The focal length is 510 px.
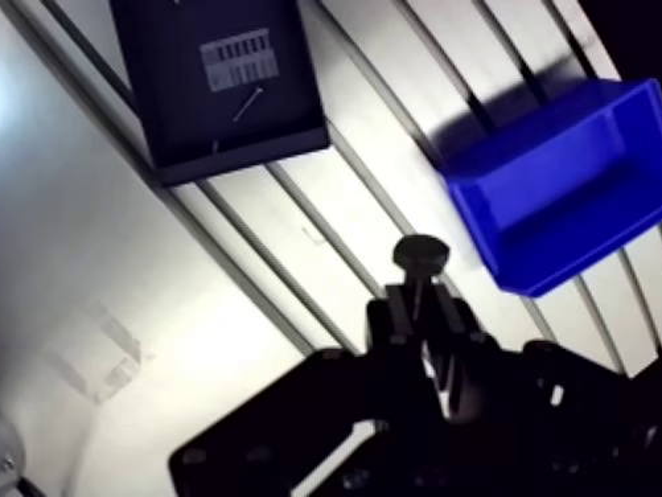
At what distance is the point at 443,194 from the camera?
0.39 metres

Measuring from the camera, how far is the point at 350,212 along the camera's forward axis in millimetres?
390

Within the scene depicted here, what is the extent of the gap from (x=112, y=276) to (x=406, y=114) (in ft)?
0.88

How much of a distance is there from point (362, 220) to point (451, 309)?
241 mm

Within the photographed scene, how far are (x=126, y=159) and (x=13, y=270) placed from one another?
0.502 ft

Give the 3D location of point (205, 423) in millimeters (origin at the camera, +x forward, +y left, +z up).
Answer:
(447, 118, -165)

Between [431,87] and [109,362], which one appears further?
[109,362]

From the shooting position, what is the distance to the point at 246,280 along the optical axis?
40.8 cm

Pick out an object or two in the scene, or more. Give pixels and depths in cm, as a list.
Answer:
- bolt [422,254]: 16.4 cm
- blue bin [566,185]: 38.6 cm
- printed label [239,61]: 34.1 cm

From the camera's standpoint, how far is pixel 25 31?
0.32 meters

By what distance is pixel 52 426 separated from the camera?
0.45 metres

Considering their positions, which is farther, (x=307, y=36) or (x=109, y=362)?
(x=109, y=362)

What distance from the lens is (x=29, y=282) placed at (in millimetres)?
389

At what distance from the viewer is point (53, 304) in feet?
1.30

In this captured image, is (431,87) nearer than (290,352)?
Yes

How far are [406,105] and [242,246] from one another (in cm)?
16.7

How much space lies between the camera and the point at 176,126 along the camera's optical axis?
355 millimetres

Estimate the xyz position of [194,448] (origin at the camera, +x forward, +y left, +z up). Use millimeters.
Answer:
(93, 27, -40)
